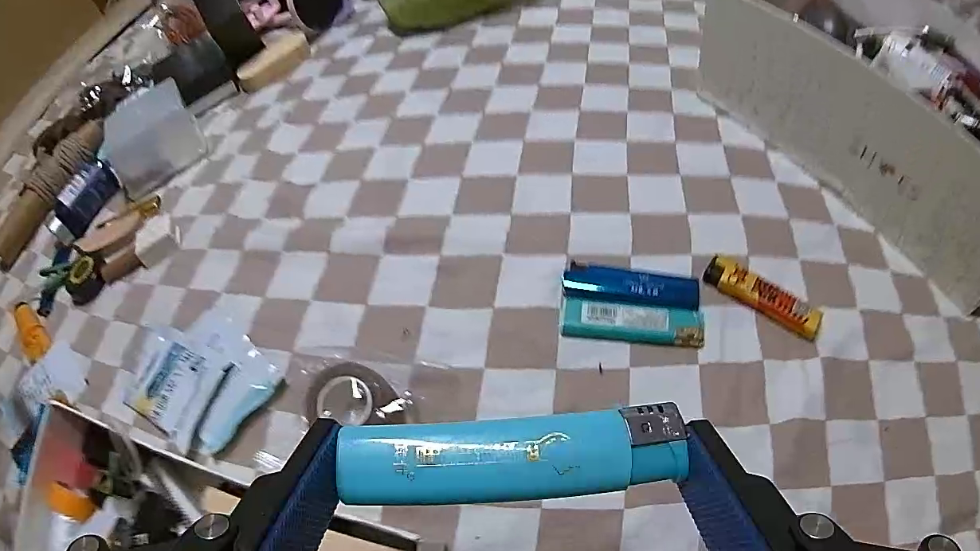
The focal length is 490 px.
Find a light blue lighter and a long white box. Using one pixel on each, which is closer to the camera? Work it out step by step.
Light blue lighter: at (503, 458), depth ≈ 10.4 cm
Long white box: at (869, 155), depth ≈ 27.0 cm
Compare the depths: 10.4 < 27.0
Answer: light blue lighter
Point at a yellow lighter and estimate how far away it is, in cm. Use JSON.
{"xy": [763, 298], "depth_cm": 26.3}
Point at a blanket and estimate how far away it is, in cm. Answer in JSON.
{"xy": [511, 107], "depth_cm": 38.6}
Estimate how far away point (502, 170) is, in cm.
34.6
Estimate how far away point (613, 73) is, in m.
0.406
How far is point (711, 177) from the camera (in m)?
0.333
